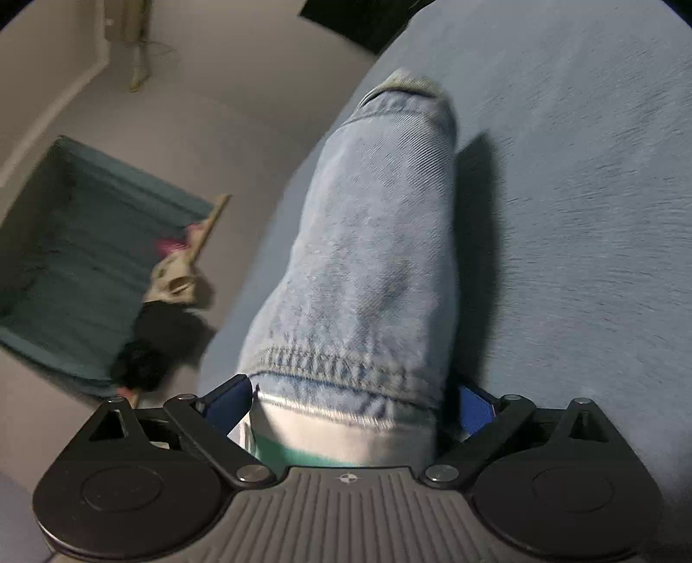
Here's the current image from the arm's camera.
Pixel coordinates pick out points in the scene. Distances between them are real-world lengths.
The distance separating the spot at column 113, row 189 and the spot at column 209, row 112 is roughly 39.1 inches.
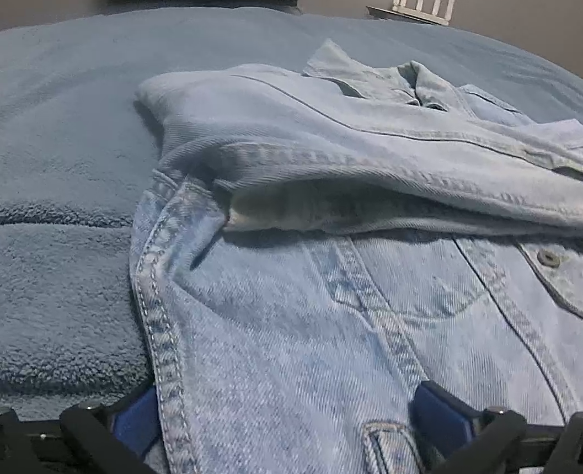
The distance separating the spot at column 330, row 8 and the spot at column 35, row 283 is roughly 73.5 inches.
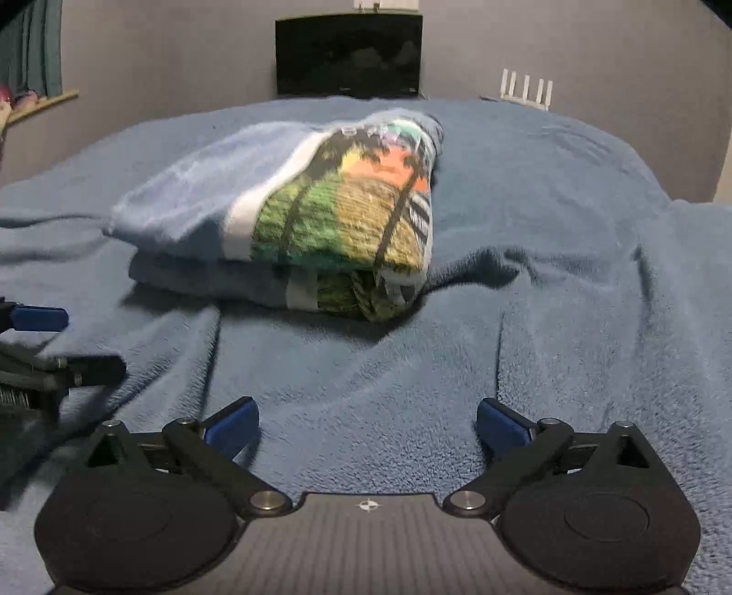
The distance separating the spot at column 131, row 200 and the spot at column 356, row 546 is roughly 9.7 inches.
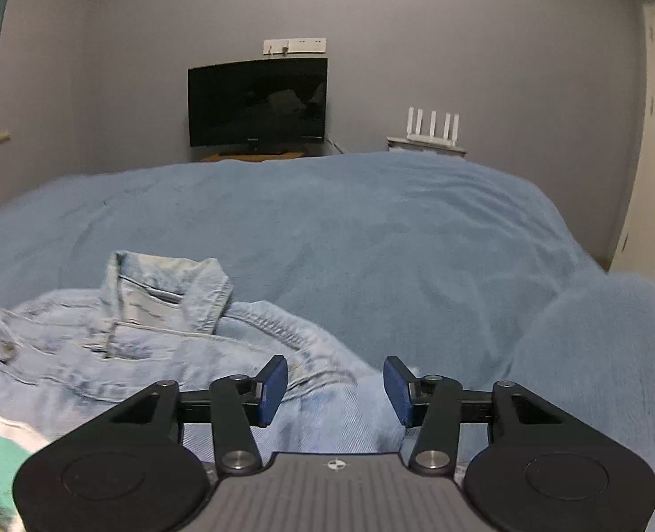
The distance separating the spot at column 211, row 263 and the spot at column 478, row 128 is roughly 69.7 inches.
